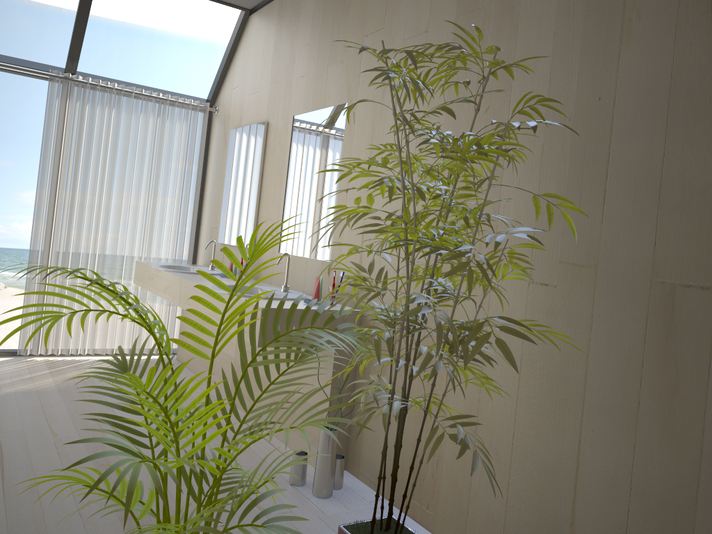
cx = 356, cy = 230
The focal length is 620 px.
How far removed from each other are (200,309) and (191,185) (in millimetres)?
1930

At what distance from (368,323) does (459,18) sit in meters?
1.43

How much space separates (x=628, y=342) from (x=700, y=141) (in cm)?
60

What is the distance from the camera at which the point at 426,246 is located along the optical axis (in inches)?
66.9

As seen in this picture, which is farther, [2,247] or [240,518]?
[2,247]

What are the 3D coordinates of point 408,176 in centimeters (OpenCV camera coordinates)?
(16, -16, 186)

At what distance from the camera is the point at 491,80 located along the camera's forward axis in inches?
94.0

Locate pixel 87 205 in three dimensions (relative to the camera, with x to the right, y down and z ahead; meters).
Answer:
(-2.03, -0.19, 4.65)

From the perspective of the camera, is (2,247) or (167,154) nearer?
(167,154)

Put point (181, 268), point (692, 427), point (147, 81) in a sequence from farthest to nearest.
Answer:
point (147, 81), point (181, 268), point (692, 427)

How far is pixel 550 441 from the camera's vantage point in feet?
6.54

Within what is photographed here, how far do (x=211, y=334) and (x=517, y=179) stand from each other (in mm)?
1328

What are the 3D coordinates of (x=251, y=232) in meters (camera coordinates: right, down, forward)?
(-0.71, 0.02, 4.19)

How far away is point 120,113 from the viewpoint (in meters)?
4.69

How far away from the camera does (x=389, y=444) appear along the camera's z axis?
2.71 meters

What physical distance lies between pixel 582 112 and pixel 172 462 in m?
1.60

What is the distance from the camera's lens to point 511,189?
2247mm

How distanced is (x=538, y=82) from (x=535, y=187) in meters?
0.38

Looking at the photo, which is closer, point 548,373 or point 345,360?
point 548,373

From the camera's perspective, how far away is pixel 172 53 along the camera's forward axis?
14546mm

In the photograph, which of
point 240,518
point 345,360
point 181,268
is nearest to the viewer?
point 240,518

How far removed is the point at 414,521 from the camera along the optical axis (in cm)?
250

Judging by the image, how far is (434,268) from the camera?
1822mm
